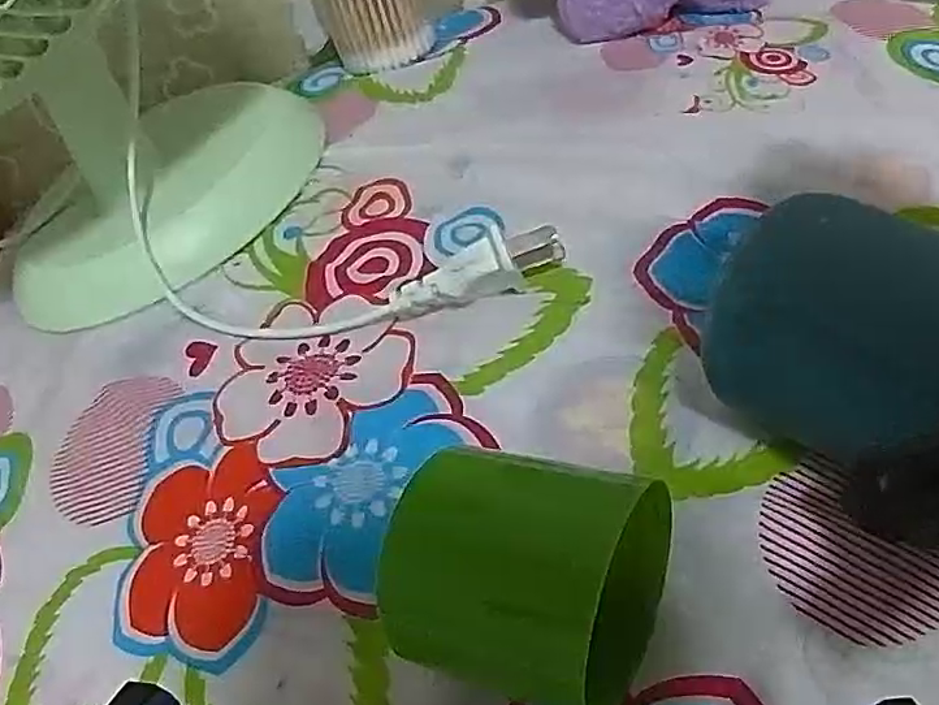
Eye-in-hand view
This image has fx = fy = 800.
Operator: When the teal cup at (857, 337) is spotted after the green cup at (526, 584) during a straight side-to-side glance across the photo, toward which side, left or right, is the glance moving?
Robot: right
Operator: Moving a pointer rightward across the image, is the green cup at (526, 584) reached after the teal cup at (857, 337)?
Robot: no
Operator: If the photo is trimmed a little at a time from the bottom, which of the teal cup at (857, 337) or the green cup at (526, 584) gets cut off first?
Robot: the green cup
